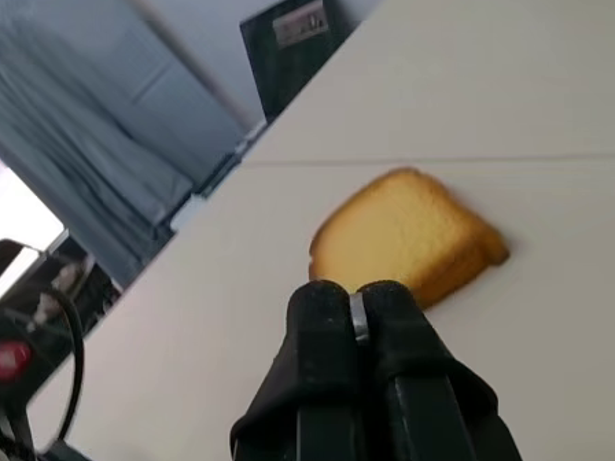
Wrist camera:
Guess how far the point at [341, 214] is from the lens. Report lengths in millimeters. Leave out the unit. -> 394
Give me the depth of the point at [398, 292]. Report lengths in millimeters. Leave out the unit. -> 88
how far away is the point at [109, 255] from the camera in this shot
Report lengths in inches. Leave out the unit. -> 51.3
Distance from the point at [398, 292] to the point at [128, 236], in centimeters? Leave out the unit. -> 131.7
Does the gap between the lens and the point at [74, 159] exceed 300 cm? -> no
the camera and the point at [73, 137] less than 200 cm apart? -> yes
